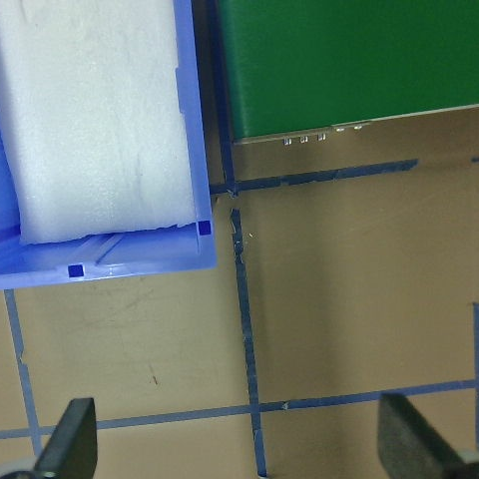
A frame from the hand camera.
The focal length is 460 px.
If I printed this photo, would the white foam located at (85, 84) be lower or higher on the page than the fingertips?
higher
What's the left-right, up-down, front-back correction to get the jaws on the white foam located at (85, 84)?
left: 11.0 centimeters, up: 16.4 centimeters, forward: 25.4 centimeters
